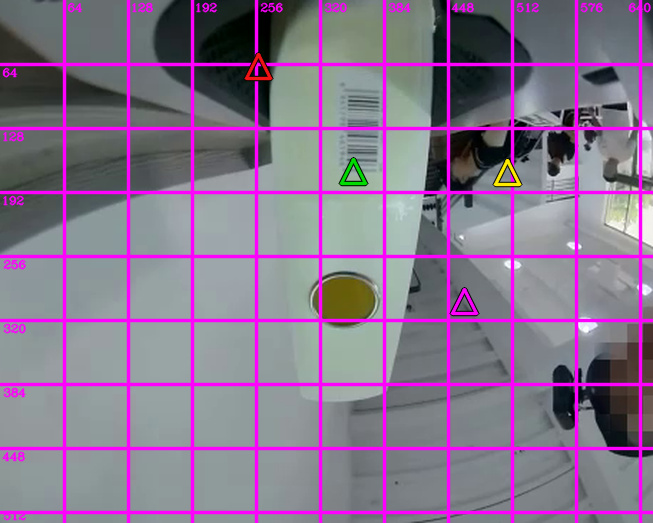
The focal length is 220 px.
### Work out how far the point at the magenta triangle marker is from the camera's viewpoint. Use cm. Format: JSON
{"answer_cm": 201.3}

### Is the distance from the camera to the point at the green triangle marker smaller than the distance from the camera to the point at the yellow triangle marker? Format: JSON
{"answer": true}

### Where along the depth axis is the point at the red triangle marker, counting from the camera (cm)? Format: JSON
{"answer_cm": 7.4}

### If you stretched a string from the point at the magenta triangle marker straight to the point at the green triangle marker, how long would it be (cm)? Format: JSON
{"answer_cm": 244.2}

